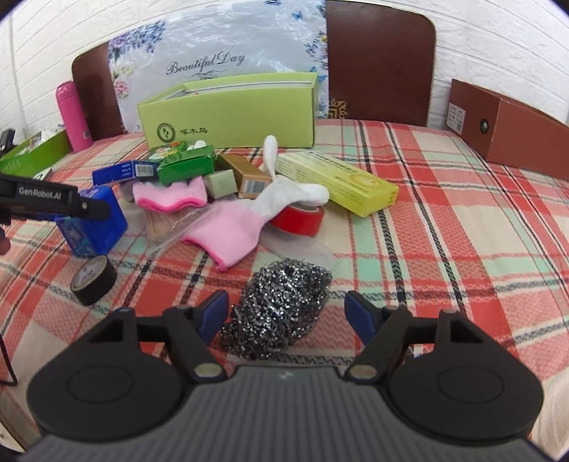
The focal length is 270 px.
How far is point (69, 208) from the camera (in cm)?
14.2
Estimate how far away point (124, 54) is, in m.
0.408
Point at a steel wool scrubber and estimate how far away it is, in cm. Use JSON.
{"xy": [281, 306], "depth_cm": 12.8}
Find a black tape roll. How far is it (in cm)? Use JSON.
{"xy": [93, 281], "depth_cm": 16.8}
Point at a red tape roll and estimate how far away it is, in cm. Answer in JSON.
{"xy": [299, 219], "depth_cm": 20.7}
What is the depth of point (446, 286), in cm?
17.7
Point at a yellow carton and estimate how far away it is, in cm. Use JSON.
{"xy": [338, 181], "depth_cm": 23.2}
